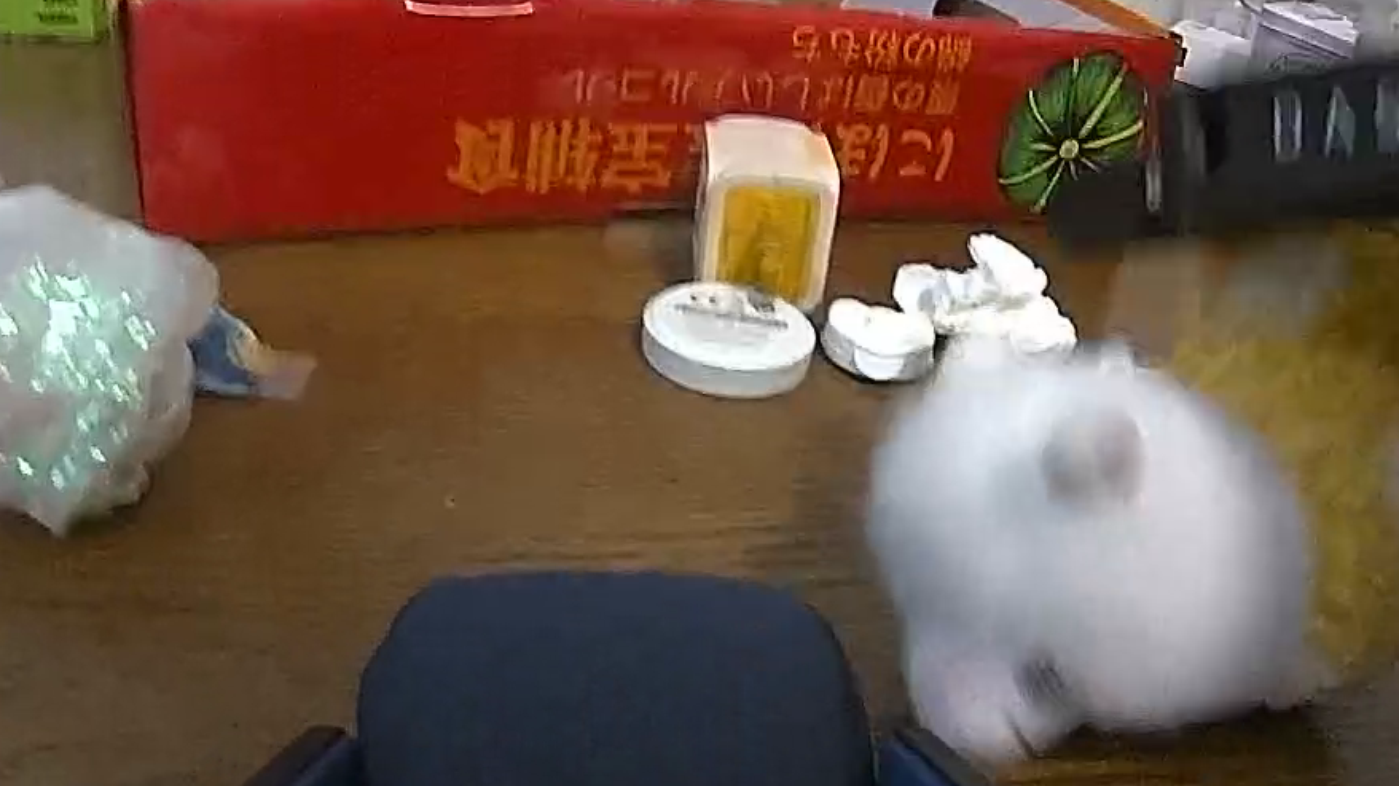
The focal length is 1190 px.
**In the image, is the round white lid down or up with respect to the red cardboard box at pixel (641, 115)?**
down

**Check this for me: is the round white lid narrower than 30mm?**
no

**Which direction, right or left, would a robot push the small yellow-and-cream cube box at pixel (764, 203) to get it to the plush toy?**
right

